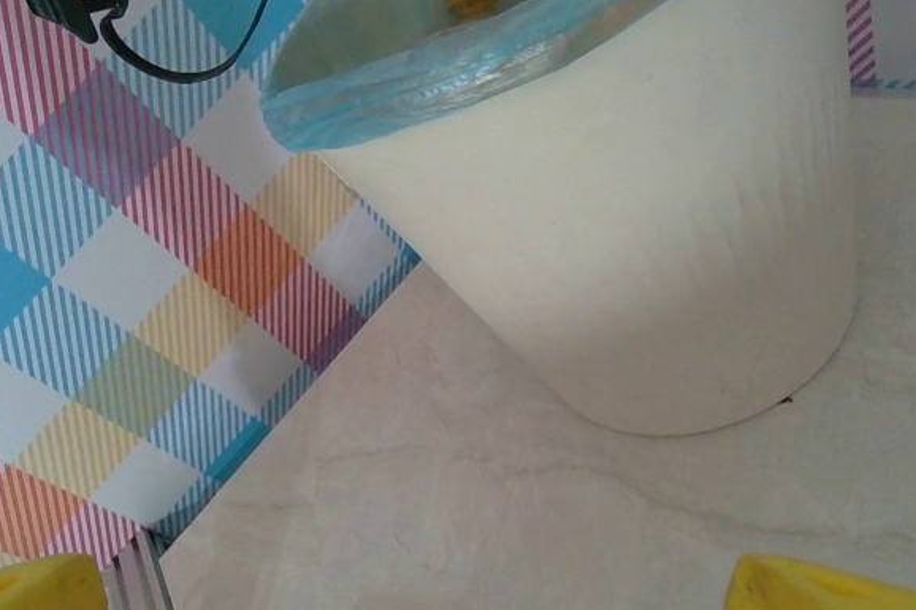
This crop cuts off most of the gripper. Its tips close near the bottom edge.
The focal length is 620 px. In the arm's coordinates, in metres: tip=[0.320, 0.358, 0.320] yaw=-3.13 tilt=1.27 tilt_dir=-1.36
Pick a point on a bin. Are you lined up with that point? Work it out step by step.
Bin: pixel (637, 213)
Going straight down, the gripper lands: below the image
Error right in the image ≈ 0.050 m
Error up in the image ≈ 0.170 m
Image right, in the arm's axes = (cos(yaw), sin(yaw)) = (cos(-3.13), sin(-3.13)) = (-1.000, -0.012)
Image up, in the arm's axes = (-sin(yaw), cos(yaw)) = (0.012, -1.000)
Move = error right · image right + error up · image up = 0.050 · (-1.000, -0.012) + 0.170 · (0.012, -1.000) = (-0.048, -0.171) m
Goal = tip + move = (0.320, 0.358) + (-0.048, -0.171) = (0.272, 0.187) m
Distance to move = √((-0.048)² + (-0.171)²) = 0.178 m
Lined up (within 0.02 m)? 0.178 ≥ 0.02, so no
